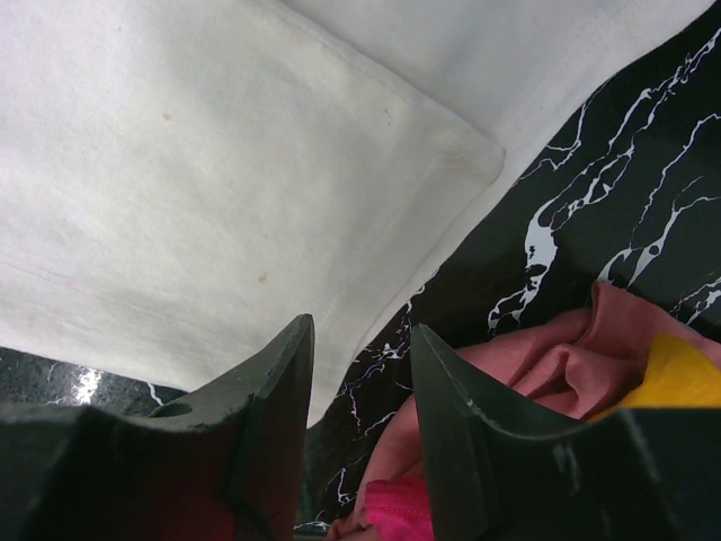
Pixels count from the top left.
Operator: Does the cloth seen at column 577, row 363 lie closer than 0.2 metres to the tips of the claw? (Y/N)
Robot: Y.
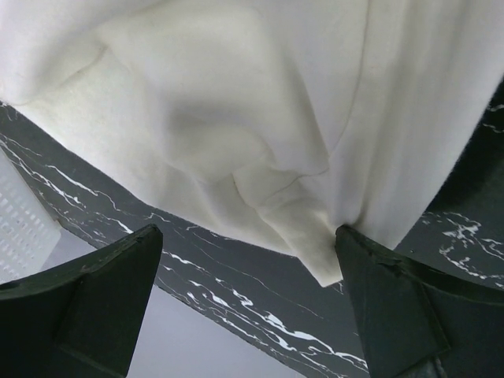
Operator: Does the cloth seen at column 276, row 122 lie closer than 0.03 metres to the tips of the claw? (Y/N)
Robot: N.
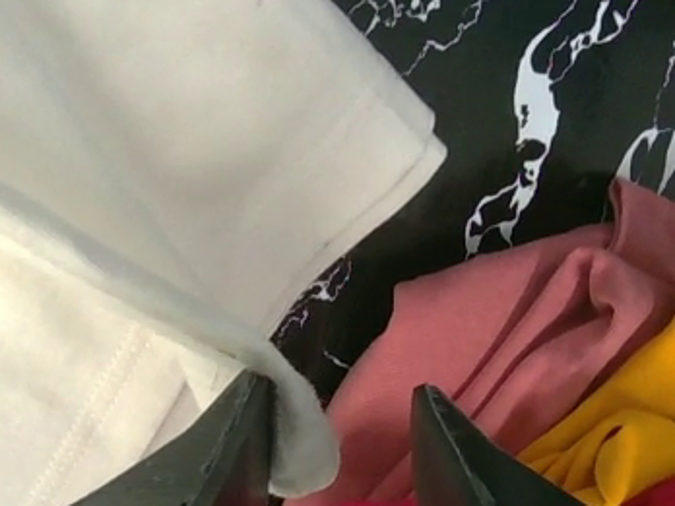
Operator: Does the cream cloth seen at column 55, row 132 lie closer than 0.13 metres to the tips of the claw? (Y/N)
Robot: Y.
